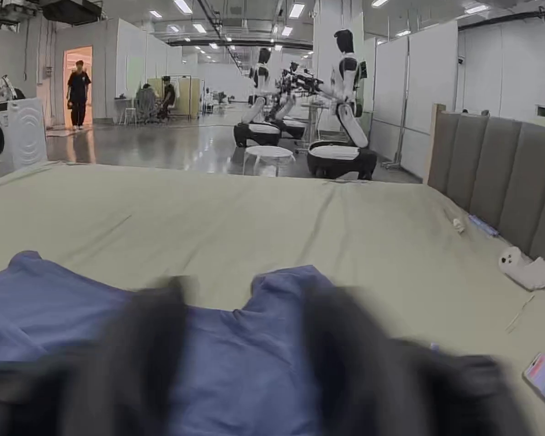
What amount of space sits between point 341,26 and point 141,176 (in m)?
6.212

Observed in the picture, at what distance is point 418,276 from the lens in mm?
494

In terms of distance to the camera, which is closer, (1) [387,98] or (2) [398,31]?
(1) [387,98]

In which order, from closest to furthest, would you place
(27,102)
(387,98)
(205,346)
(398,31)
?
(205,346)
(27,102)
(387,98)
(398,31)

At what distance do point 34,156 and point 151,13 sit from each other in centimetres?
721.1

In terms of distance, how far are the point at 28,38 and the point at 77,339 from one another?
8836mm

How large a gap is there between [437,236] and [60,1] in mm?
7707

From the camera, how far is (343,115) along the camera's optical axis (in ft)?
8.070

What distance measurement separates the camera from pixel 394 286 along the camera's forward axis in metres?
0.467

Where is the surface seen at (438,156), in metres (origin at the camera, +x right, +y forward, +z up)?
(0.740, 0.986, 0.237)

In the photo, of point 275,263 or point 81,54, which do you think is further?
point 81,54

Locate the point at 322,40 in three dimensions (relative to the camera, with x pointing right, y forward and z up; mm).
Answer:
(1285, 5058, 4044)

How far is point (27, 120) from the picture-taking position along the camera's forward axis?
1.739 m

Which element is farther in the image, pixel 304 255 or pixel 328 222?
pixel 328 222

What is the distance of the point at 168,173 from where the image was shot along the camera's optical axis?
100.6 centimetres

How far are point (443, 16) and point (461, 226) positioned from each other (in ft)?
32.662

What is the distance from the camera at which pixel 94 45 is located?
16.173ft

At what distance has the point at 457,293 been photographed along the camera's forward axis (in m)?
0.438

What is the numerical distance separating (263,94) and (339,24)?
3.409 meters

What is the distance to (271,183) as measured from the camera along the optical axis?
99.7 cm

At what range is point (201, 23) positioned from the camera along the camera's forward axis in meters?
6.392

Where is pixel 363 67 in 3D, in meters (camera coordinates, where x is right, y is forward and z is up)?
(0.950, 2.188, 1.434)

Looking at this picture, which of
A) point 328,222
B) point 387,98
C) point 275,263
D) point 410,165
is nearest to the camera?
point 275,263
